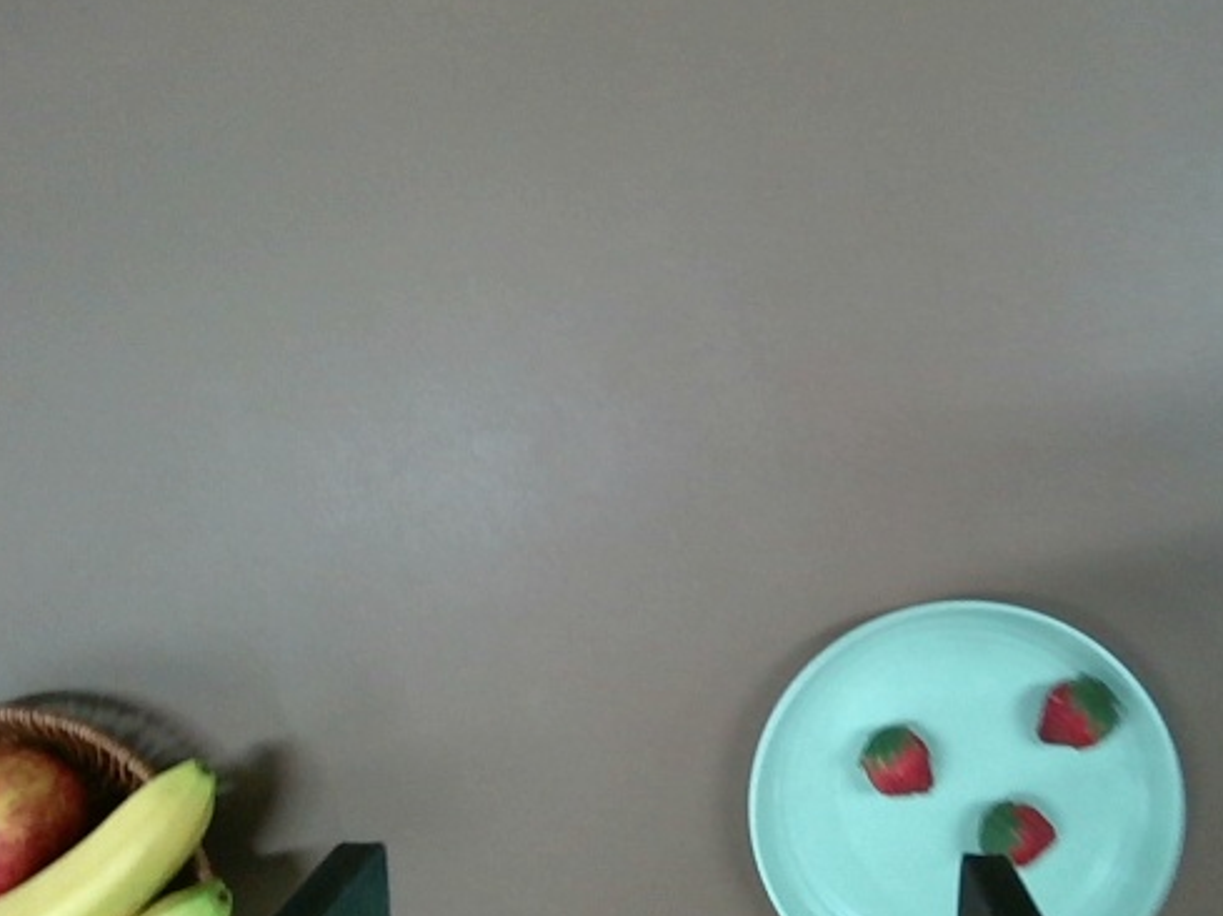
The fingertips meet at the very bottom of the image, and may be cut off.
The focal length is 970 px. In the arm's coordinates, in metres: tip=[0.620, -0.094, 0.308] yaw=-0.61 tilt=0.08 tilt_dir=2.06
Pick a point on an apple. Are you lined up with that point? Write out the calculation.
Apple: at (8, 807)
Going straight down, the gripper lands at: (759, 634)
Error right in the picture ≈ -0.344 m
Error up in the picture ≈ -0.066 m
Picture right, in the arm's axes = (cos(yaw), sin(yaw)) = (cos(-0.61), sin(-0.61)) = (0.820, -0.573)
Picture up, in the arm's axes = (-sin(yaw), cos(yaw)) = (0.573, 0.820)
Move = error right × picture right + error up × picture up = -0.344 × (0.820, -0.573) + (-0.066) × (0.573, 0.820) = (-0.320, 0.143) m
Goal = tip + move = (0.620, -0.094) + (-0.320, 0.143) = (0.300, 0.049) m
Length of the move = √((-0.320)² + 0.143²) = 0.350 m
Lined up (within 0.02 m)? 0.350 ≥ 0.02, so no
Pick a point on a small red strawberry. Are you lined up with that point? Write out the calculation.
Small red strawberry: at (896, 767)
Going straight down, the gripper lands at: (759, 634)
Error right in the picture ≈ 0.062 m
Error up in the picture ≈ -0.058 m
Picture right, in the arm's axes = (cos(yaw), sin(yaw)) = (cos(-0.61), sin(-0.61)) = (0.820, -0.573)
Picture up, in the arm's axes = (-sin(yaw), cos(yaw)) = (0.573, 0.820)
Move = error right × picture right + error up × picture up = 0.062 × (0.820, -0.573) + (-0.058) × (0.573, 0.820) = (0.018, -0.083) m
Goal = tip + move = (0.620, -0.094) + (0.018, -0.083) = (0.638, -0.177) m
Length of the move = √(0.018² + (-0.083)²) = 0.085 m
Lined up (within 0.02 m)? 0.085 ≥ 0.02, so no
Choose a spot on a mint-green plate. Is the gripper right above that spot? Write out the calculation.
Mint-green plate: at (859, 867)
Going straight down, the gripper lands at: (759, 634)
Error right in the picture ≈ 0.046 m
Error up in the picture ≈ -0.116 m
Picture right, in the arm's axes = (cos(yaw), sin(yaw)) = (cos(-0.61), sin(-0.61)) = (0.820, -0.573)
Picture up, in the arm's axes = (-sin(yaw), cos(yaw)) = (0.573, 0.820)
Move = error right × picture right + error up × picture up = 0.046 × (0.820, -0.573) + (-0.116) × (0.573, 0.820) = (-0.029, -0.121) m
Goal = tip + move = (0.620, -0.094) + (-0.029, -0.121) = (0.591, -0.215) m
Length of the move = √((-0.029)² + (-0.121)²) = 0.124 m
Lined up (within 0.02 m)? 0.124 ≥ 0.02, so no
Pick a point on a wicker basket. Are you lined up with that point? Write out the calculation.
Wicker basket: at (113, 769)
Going straight down, the gripper lands at: (759, 634)
Error right in the picture ≈ -0.325 m
Error up in the picture ≈ -0.062 m
Picture right, in the arm's axes = (cos(yaw), sin(yaw)) = (cos(-0.61), sin(-0.61)) = (0.820, -0.573)
Picture up, in the arm's axes = (-sin(yaw), cos(yaw)) = (0.573, 0.820)
Move = error right × picture right + error up × picture up = -0.325 × (0.820, -0.573) + (-0.062) × (0.573, 0.820) = (-0.302, 0.135) m
Goal = tip + move = (0.620, -0.094) + (-0.302, 0.135) = (0.318, 0.041) m
Length of the move = √((-0.302)² + 0.135²) = 0.331 m
Lined up (within 0.02 m)? 0.331 ≥ 0.02, so no
